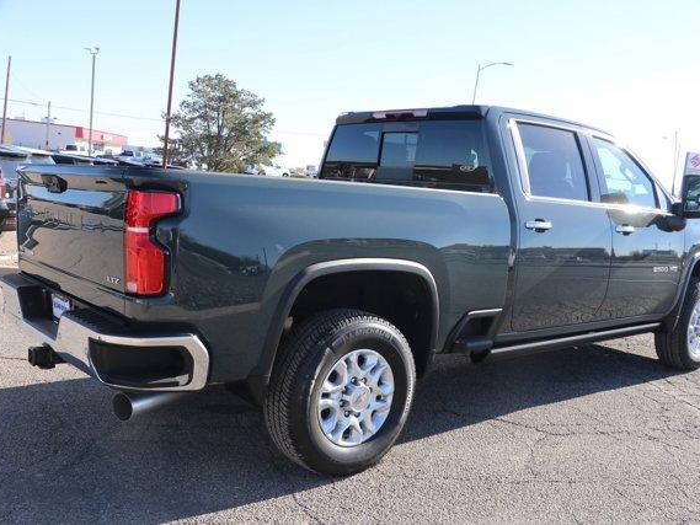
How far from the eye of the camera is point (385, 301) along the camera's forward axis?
12.7ft

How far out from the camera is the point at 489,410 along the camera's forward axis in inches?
179

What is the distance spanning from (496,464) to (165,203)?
2.24 meters

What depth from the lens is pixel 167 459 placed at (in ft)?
11.4

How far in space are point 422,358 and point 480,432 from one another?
0.71m

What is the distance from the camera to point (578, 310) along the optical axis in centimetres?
455

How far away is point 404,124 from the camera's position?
4.64 metres

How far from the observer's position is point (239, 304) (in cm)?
291

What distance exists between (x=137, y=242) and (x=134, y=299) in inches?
9.3

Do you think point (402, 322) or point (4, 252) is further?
point (4, 252)

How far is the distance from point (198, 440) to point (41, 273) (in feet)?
4.12

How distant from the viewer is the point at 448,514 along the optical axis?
306 cm

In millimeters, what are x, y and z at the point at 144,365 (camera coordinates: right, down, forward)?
(-874, 439, 2866)

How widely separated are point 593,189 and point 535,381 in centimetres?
161

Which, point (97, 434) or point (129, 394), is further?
point (97, 434)

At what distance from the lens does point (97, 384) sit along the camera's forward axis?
15.0ft

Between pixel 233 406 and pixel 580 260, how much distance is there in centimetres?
244

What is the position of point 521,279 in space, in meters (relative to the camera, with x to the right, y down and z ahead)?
(1.03, 0.10, 4.05)

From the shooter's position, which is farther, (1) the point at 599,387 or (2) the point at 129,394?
(1) the point at 599,387

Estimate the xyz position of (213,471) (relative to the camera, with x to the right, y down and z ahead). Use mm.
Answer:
(-685, 1049, 3378)

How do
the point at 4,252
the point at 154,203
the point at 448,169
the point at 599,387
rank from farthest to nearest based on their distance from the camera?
1. the point at 4,252
2. the point at 599,387
3. the point at 448,169
4. the point at 154,203

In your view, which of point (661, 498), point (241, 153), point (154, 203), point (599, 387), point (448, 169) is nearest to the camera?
point (154, 203)

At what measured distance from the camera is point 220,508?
9.88 feet
